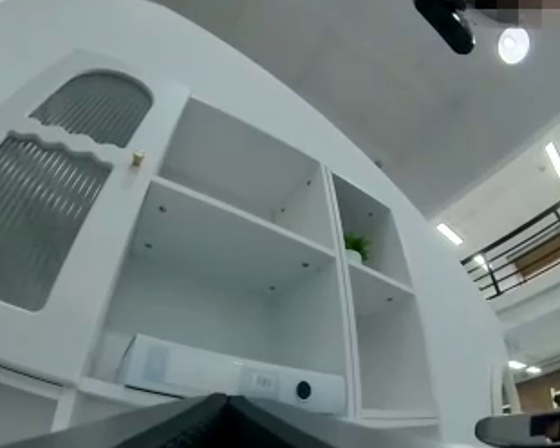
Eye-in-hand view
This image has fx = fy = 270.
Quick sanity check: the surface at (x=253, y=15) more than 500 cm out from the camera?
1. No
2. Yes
1
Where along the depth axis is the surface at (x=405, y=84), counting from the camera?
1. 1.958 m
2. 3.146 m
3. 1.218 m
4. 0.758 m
2
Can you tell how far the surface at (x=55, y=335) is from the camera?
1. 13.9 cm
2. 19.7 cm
2
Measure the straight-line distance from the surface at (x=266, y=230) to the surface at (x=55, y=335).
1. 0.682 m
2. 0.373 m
2
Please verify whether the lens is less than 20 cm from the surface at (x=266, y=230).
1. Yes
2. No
2
